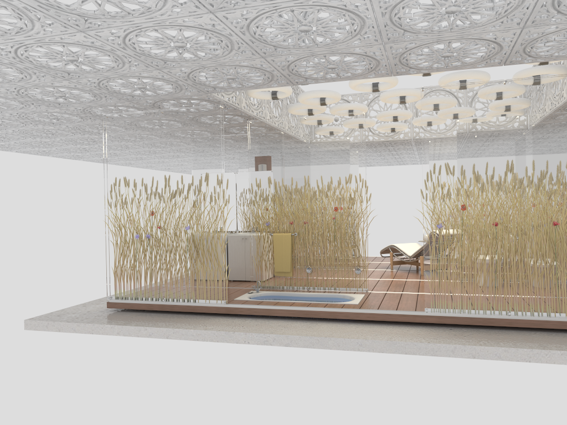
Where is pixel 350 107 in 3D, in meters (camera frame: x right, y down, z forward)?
(1.21, -1.89, 8.84)

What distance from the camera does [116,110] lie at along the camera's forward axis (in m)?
7.53

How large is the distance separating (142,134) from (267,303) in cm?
285

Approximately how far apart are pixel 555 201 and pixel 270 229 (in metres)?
3.86

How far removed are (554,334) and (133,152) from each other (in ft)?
18.4

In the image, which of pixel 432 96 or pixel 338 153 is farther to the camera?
pixel 338 153

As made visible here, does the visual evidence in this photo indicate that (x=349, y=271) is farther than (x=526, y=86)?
Yes

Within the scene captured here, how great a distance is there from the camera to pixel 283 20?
405 centimetres

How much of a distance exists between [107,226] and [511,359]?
17.4 ft

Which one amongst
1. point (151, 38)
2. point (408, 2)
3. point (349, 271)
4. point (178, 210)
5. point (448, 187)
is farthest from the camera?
point (349, 271)

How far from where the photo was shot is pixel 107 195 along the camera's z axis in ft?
22.6

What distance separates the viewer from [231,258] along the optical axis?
8455 mm

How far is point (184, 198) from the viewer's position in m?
6.54

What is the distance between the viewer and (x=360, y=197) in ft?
23.3

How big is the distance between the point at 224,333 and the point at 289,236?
212cm

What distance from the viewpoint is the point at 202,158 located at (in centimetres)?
646

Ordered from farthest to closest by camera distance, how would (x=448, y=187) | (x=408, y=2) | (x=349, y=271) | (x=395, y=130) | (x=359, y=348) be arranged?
(x=395, y=130), (x=349, y=271), (x=448, y=187), (x=359, y=348), (x=408, y=2)

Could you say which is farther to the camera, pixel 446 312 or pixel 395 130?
pixel 395 130

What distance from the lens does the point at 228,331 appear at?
5677 millimetres

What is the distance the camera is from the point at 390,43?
15.3 feet

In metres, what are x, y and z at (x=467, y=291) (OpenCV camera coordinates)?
(2.07, 0.89, 5.54)

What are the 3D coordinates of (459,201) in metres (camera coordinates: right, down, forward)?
(1.99, -0.12, 5.55)

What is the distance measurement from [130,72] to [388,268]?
635 centimetres
